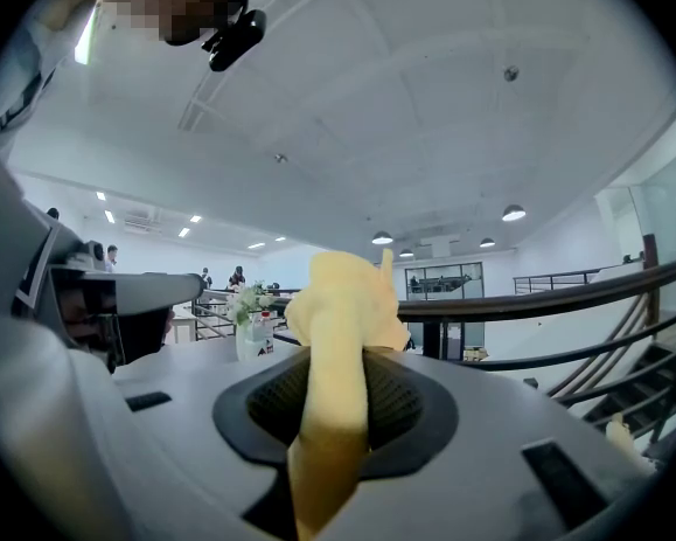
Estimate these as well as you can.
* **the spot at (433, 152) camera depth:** 270cm
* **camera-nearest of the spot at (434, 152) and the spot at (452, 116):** The spot at (452, 116)
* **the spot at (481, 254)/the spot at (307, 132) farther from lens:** The spot at (481, 254)
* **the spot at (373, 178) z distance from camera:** 363cm
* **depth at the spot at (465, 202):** 413cm
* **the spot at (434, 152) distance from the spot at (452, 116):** 85cm
